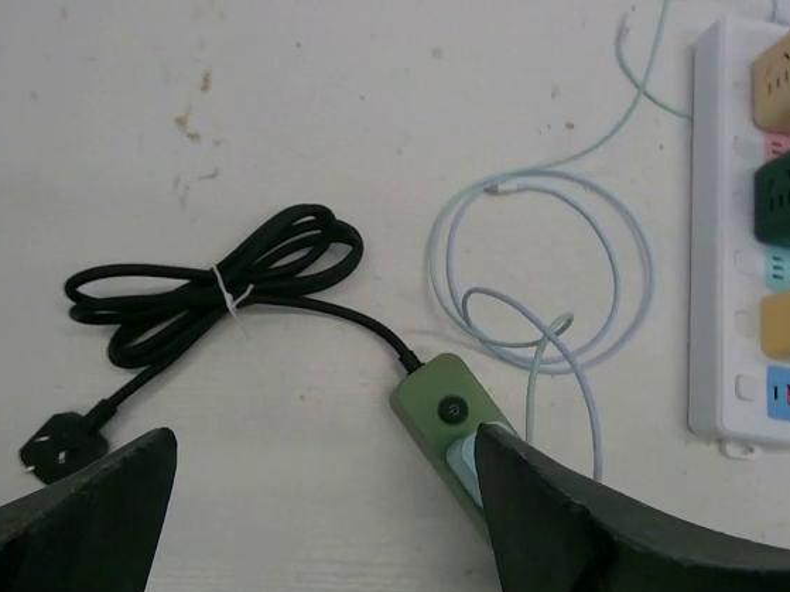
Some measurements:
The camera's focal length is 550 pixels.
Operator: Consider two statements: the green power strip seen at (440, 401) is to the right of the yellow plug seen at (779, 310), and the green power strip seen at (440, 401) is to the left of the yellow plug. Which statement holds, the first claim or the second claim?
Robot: the second claim
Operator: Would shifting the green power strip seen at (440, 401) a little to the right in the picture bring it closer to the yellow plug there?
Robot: yes
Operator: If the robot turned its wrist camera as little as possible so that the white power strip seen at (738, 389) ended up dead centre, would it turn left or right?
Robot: right
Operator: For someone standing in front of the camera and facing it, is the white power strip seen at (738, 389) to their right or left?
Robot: left
